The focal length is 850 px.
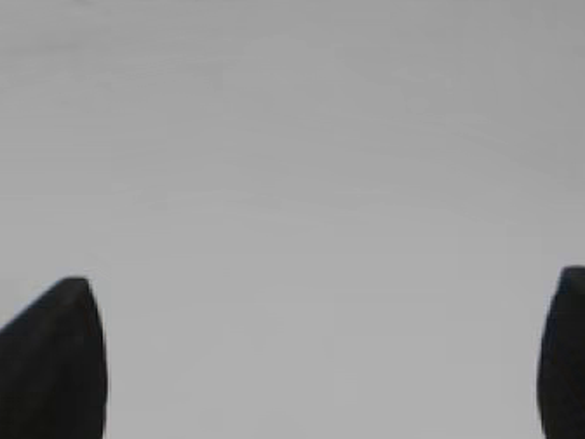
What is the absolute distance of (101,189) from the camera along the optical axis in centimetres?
38.2

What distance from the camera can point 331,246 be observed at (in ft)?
1.226

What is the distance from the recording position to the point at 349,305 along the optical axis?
35.8 centimetres

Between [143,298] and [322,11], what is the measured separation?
0.195 m

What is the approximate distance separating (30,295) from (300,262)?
110 millimetres

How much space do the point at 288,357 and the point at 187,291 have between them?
50mm

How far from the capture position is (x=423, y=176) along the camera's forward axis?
1.311 ft

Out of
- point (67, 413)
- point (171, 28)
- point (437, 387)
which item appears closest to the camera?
point (67, 413)

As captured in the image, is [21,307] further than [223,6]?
No

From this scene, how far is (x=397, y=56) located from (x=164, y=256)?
16.8cm

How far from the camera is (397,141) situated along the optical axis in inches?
16.14

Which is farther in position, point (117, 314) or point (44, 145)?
point (44, 145)

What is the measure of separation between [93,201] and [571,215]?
21.7 cm

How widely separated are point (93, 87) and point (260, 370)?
0.545 feet

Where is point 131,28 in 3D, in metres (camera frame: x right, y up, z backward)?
(-0.083, 0.098, -0.440)

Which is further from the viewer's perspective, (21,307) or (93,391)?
(21,307)

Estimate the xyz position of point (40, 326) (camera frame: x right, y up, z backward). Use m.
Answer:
(-0.029, -0.012, -0.103)

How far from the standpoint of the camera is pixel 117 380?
0.333 metres

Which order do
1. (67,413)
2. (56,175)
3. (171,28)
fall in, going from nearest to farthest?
(67,413) < (56,175) < (171,28)

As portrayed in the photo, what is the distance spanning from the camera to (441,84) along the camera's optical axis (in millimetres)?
434

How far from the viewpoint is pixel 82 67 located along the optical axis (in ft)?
1.386

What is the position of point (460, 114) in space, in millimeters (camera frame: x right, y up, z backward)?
(84, 53, -423)

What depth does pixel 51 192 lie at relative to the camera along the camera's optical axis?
0.380 m
